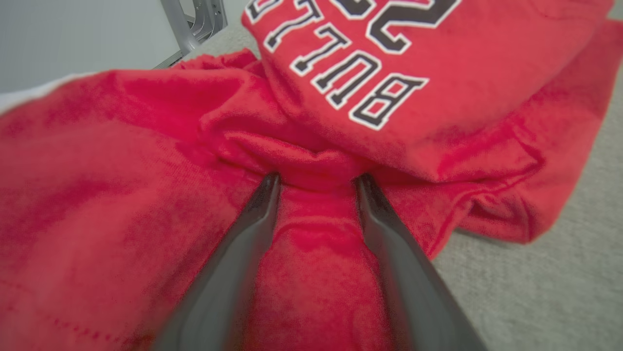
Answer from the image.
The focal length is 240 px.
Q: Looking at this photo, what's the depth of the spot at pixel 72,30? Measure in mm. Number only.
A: 334
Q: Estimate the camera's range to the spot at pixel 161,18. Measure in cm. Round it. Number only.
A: 46
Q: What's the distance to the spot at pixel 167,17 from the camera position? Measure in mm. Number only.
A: 465
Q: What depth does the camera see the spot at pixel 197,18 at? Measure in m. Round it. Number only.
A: 0.55
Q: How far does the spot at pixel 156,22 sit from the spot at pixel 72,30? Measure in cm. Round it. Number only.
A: 15
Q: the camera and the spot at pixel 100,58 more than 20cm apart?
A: yes
